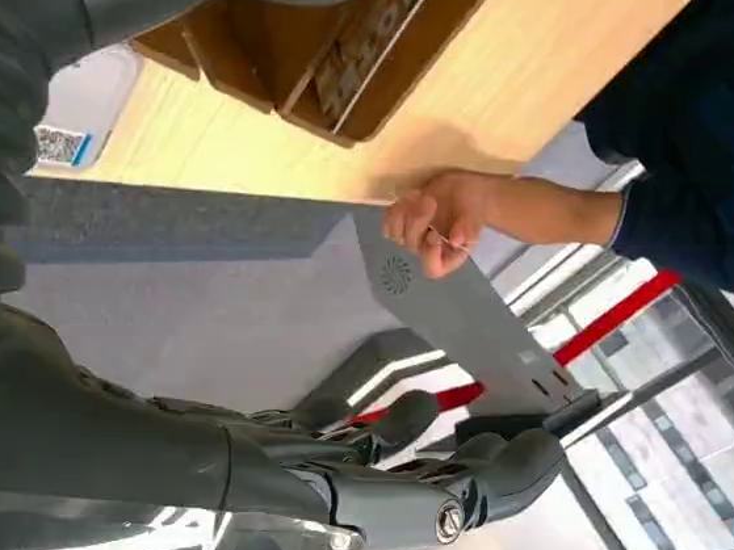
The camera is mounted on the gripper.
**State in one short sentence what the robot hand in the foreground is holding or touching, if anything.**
The robot hand doesn't appear to be holding anything.

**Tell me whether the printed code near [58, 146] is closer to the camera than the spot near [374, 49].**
no

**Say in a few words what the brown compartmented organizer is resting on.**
the light wooden table

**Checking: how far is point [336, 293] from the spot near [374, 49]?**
2.55 m

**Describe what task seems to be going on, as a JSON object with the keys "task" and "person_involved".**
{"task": "a person holds out a small thin item near a robot hand, possibly to hand it over", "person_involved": true}

